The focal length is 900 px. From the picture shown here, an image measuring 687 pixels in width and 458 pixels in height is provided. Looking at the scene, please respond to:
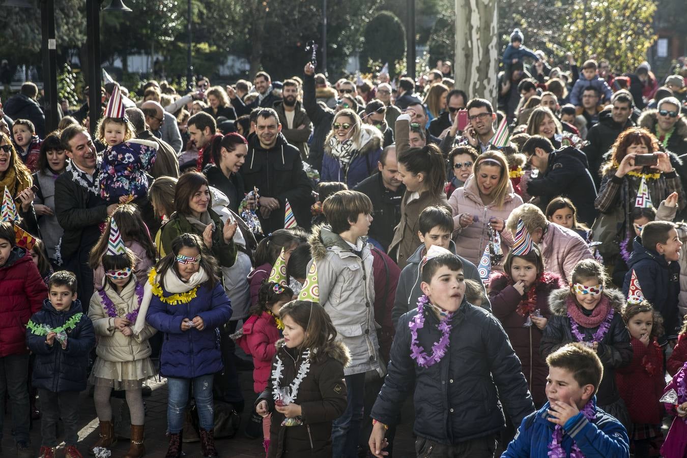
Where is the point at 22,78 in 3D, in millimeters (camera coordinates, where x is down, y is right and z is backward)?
(-6767, -14390, -40531)

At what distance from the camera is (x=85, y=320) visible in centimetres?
650

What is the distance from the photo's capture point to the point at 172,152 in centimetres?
848

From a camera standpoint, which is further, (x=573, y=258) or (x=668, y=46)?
(x=668, y=46)

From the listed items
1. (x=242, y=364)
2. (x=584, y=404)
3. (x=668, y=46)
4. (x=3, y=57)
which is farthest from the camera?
(x=668, y=46)

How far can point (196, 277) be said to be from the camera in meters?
6.34

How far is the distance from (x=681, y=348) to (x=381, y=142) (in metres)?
4.22

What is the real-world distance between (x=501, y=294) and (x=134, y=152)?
3.43 m

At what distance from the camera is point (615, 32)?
1156 inches

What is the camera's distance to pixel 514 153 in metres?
8.55

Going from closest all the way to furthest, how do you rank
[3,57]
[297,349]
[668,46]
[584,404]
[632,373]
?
[584,404], [297,349], [632,373], [3,57], [668,46]

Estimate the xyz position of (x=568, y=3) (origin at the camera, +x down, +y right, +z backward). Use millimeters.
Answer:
(-10855, 10855, -43562)

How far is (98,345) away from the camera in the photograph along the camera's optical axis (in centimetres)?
670

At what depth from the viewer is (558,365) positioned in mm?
4215

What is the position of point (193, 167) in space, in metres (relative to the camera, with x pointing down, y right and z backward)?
(-0.69, -1.68, -10.10)

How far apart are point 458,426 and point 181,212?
3.11 m

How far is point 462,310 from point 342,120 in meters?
4.65

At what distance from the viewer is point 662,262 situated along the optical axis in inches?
271

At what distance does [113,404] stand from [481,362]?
3547 mm

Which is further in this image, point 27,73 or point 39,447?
point 27,73

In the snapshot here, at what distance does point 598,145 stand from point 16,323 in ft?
24.6

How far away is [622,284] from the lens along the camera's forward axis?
26.1ft

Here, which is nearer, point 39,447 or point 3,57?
point 39,447
